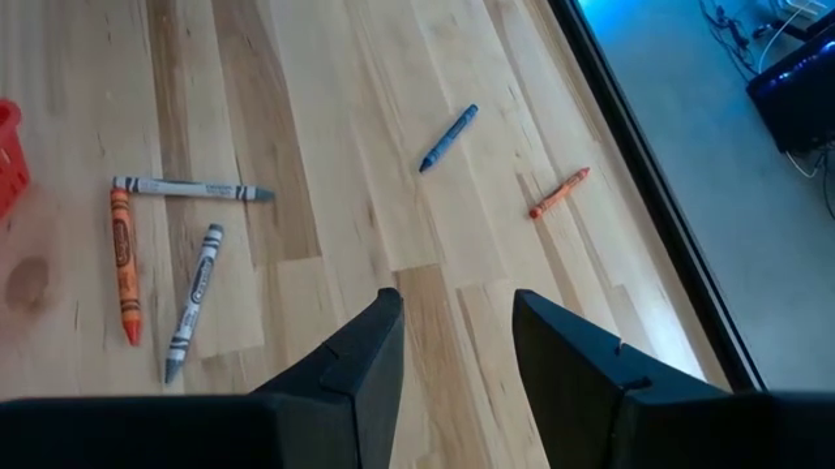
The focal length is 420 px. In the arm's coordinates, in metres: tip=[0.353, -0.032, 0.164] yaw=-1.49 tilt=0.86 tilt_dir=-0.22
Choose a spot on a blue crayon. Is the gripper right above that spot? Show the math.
Blue crayon: pixel (448, 138)
Going straight down, the gripper lands at: (351, 382)
Error right in the picture ~ 0.064 m
Error up in the picture ~ 0.195 m
Picture right, in the arm's axes = (cos(yaw), sin(yaw)) = (cos(-1.49), sin(-1.49)) = (0.081, -0.997)
Picture up, in the arm's axes = (-sin(yaw), cos(yaw)) = (0.997, 0.081)
Move = error right * picture right + error up * picture up = 0.064 * (0.081, -0.997) + 0.195 * (0.997, 0.081) = (0.200, -0.048) m
New position = tip + move = (0.353, -0.032) + (0.200, -0.048) = (0.553, -0.080) m
Length of the move = sqrt(0.200**2 + (-0.048)**2) = 0.206 m
Lined up (within 0.02 m)? 0.206 >= 0.02, so no
